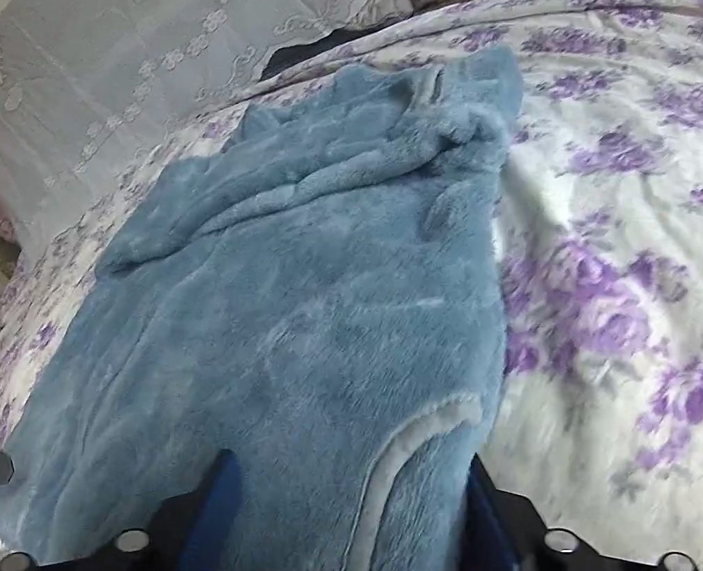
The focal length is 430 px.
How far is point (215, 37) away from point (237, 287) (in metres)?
0.721

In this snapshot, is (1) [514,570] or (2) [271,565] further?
(2) [271,565]

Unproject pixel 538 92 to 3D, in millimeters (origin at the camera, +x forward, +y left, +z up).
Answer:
(251, -125, 135)

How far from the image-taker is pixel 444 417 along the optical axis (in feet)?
0.346

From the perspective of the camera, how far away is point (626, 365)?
10.0cm

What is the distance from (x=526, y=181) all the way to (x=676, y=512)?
14.8 centimetres

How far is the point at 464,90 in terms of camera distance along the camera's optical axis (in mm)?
234

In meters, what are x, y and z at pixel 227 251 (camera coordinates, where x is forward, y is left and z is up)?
(0.232, 0.068, 0.020)

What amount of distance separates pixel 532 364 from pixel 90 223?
0.919 m

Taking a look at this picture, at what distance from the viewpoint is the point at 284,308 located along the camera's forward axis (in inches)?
6.44

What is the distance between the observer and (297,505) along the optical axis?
0.102 metres

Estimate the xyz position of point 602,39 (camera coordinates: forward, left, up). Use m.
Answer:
(0.259, -0.196, 0.206)

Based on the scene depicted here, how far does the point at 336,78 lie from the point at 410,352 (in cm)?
33.1

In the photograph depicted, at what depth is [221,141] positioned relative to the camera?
53.8 centimetres

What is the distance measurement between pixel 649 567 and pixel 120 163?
1.073 meters

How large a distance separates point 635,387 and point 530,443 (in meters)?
0.034

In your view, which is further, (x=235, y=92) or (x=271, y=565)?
(x=235, y=92)

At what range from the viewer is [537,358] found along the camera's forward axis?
0.119m

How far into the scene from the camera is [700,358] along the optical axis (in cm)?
8.8

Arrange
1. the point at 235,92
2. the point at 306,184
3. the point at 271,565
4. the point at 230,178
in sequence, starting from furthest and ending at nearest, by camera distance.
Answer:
the point at 235,92 > the point at 230,178 > the point at 306,184 > the point at 271,565

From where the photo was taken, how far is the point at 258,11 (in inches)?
25.70

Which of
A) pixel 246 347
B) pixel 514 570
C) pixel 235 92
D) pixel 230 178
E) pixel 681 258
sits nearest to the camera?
pixel 514 570

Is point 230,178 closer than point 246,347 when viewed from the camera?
No
